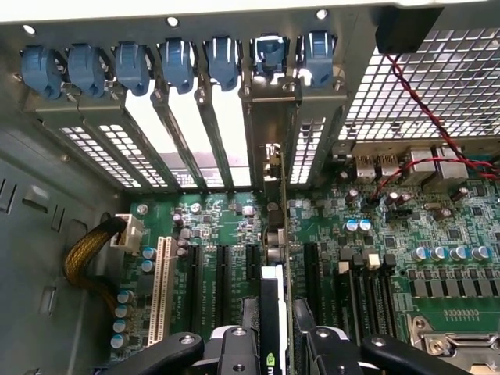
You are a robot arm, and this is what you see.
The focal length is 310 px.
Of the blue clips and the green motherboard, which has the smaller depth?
It looks like the blue clips is nearer.
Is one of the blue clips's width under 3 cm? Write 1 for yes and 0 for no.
1
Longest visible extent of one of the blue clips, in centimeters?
It's about 2.2 cm long.
